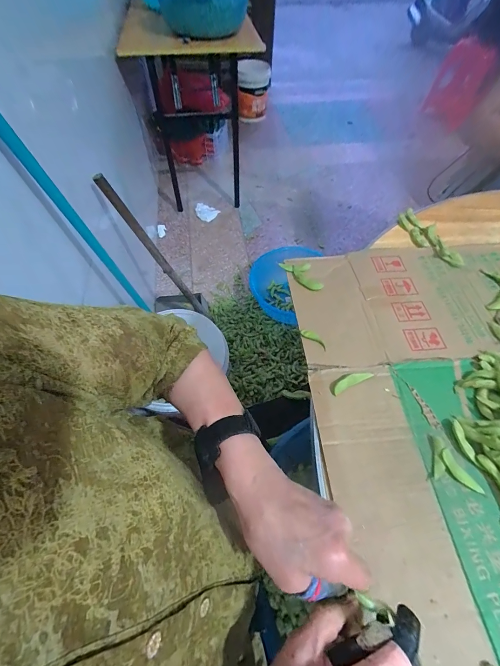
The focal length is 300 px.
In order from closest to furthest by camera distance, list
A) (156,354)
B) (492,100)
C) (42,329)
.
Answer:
(42,329)
(156,354)
(492,100)

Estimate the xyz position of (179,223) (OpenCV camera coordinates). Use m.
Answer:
(-0.428, -0.661, 1.794)

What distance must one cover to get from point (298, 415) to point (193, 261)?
1287mm

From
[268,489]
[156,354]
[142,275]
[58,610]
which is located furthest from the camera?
[142,275]

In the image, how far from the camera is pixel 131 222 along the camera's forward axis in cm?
93.1

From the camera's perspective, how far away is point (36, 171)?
1.741ft

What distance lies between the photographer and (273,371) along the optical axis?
1150mm

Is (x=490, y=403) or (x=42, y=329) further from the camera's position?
(x=490, y=403)

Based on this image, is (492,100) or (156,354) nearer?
(156,354)

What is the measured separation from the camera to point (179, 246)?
1682 mm

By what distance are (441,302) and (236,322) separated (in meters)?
0.930

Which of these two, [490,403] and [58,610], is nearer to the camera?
[58,610]

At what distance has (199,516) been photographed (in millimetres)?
263

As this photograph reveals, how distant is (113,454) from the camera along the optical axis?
211mm

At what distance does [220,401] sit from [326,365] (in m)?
0.178

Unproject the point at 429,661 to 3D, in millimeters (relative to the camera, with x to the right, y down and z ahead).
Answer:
(157, 289, 262)

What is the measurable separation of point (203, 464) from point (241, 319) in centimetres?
109.1

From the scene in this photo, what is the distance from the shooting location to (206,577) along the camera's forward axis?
0.264 metres

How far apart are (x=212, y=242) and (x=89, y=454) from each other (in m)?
1.634

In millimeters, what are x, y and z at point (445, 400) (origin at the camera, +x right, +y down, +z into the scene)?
(259, 89, 395)

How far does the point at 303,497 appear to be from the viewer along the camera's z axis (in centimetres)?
25.7

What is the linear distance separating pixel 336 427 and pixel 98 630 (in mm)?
287

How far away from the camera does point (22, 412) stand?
0.563 feet
